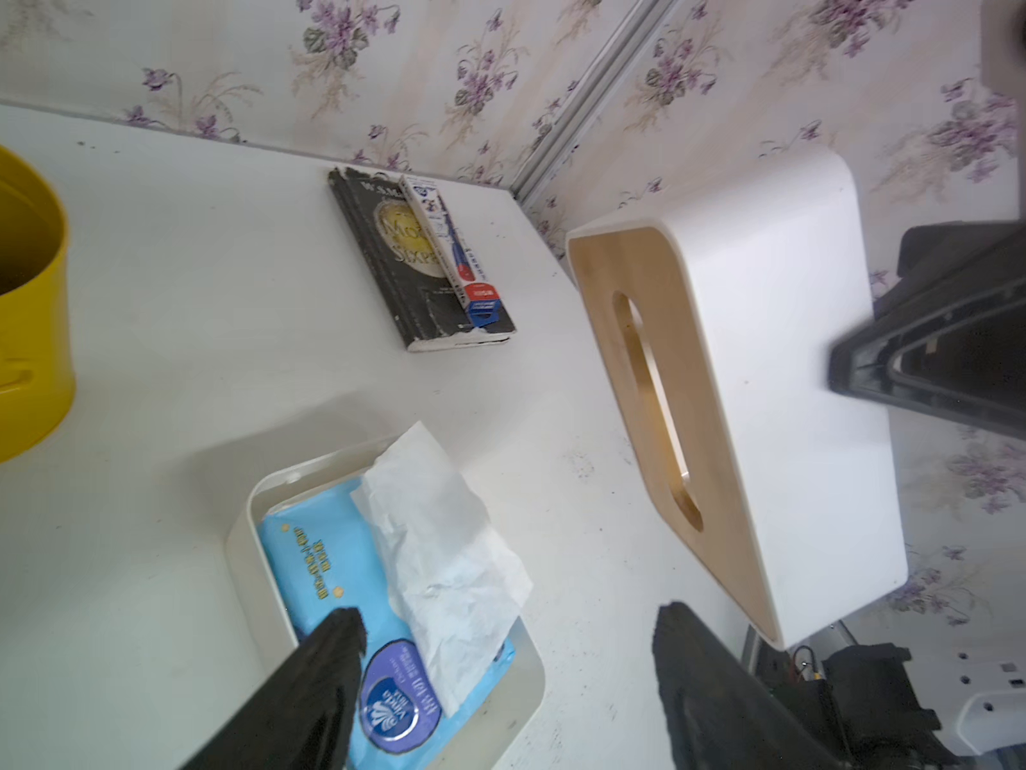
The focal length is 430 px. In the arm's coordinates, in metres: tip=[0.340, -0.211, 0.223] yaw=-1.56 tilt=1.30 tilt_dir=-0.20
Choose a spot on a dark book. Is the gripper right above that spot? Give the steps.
Dark book: pixel (433, 322)
Going straight down, the gripper lands at: (267, 733)
Offset right in the image ≈ 0.037 m
Offset up in the image ≈ 0.309 m
Image right, in the arm's axes = (cos(yaw), sin(yaw)) = (cos(-1.56), sin(-1.56)) = (0.011, -1.000)
Image up, in the arm's axes = (-sin(yaw), cos(yaw)) = (1.000, 0.011)
Move = offset right * image right + offset up * image up = 0.037 * (0.011, -1.000) + 0.309 * (1.000, 0.011) = (0.309, -0.034) m
Goal = tip + move = (0.340, -0.211) + (0.309, -0.034) = (0.649, -0.245) m
Length of the move = sqrt(0.309^2 + (-0.034)^2) = 0.311 m
Lined up (within 0.02 m)? 0.311 >= 0.02, so no
